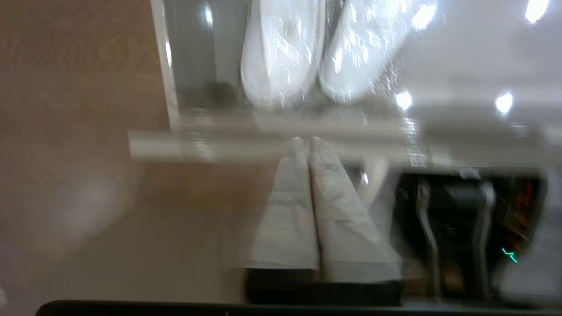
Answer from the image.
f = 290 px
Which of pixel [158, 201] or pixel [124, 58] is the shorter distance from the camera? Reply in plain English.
Pixel [158, 201] and pixel [124, 58] differ in depth, and the closer of them is pixel [124, 58].
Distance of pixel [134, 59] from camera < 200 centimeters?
Yep.
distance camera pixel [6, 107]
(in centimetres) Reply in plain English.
The distance between the lens and pixel [6, 107] is 111.5 centimeters.
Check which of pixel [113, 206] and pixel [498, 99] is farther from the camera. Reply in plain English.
Ranking pixel [113, 206] and pixel [498, 99] by depth, the farther comes out as pixel [113, 206].
